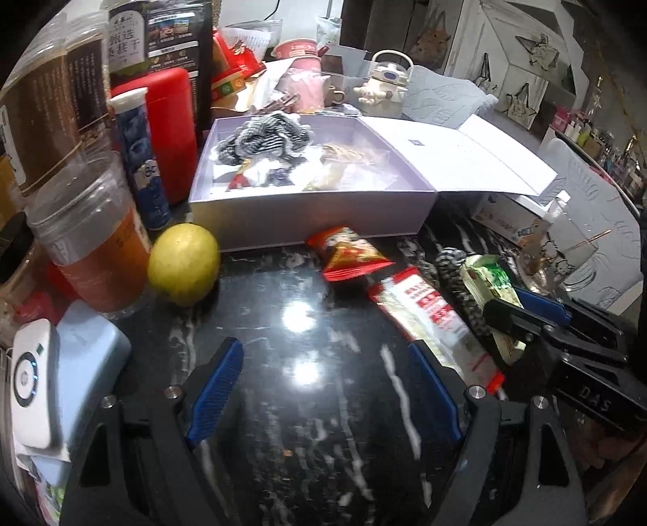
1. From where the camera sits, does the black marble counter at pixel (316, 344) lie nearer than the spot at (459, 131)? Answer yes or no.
yes
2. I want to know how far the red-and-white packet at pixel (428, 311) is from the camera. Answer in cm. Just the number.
19.0
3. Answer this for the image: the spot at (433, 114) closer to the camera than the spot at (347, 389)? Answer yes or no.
no
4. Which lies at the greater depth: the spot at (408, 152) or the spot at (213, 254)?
spot at (408, 152)
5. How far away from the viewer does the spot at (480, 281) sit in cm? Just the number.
13.5
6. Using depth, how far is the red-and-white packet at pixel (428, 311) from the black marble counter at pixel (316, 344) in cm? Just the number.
9.5
